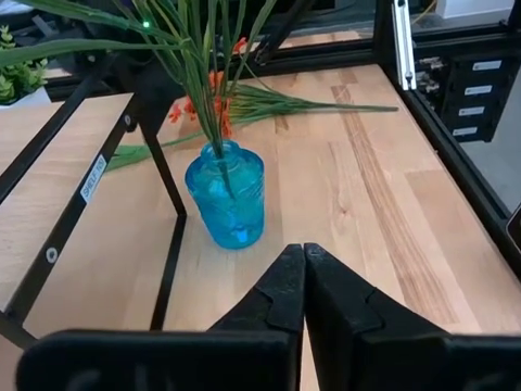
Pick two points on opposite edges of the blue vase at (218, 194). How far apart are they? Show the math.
Real size ≈ 6.6 cm
Edges: (190, 194), (264, 194)
Size in the image = 264 − 190 = 74 px
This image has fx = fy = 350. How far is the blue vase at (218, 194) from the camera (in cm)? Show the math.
Depth = focal length × real size / size in the image = 350 × 6.6 / 74 = 31.2 cm
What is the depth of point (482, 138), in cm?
71.1
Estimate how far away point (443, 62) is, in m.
0.626
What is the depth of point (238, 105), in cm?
52.9
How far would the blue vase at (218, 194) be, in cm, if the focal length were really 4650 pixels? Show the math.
Depth = focal length × real size / size in the image = 4650 × 6.6 / 74 = 414.7 cm
